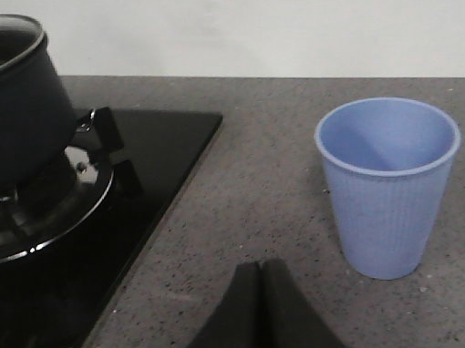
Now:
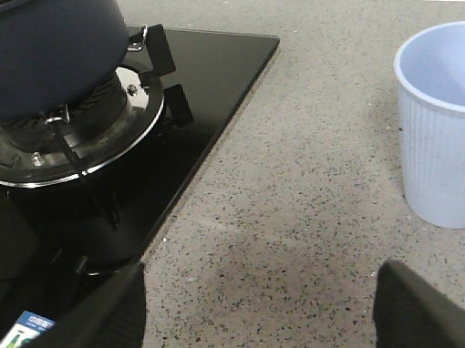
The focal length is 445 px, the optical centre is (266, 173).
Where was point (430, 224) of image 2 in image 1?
[366, 277]
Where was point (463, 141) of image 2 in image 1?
[380, 199]
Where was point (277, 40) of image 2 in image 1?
[220, 116]
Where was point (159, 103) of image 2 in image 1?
[108, 178]
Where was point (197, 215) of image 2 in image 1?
[147, 284]
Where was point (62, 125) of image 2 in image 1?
[10, 204]
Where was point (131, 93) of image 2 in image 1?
[80, 170]
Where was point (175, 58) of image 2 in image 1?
[123, 136]
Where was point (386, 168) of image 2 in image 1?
[324, 227]
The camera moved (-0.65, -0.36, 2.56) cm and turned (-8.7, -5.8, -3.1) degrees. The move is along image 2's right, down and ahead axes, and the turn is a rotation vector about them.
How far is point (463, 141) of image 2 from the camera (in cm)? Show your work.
Same point in image 1: (380, 199)
Lens distortion: small
Without the rotation = (380, 199) rotated by (8.7, 5.8, 3.1) degrees = (430, 139)
Shift in x = 430 − 463 = -33 px
Pixels from centre = 430 − 266 = 164 px
Depth = (focal length × move right − pixels from centre × move ahead) ÷ shift = (445 × (-0.65) − 164 × 2.56) ÷ (-33) = (-289.25 − 419.84) ÷ (-33) = -709.09 ÷ (-33) = 21.5 cm
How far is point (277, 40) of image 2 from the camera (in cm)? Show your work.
Same point in image 1: (220, 116)
Lens distortion: small
Without the rotation = (220, 116) rotated by (8.7, 5.8, 3.1) degrees = (270, 45)
Shift in x = 270 − 277 = -7 px, too small to triangulate
Estimated depth ≈ 47.1 cm
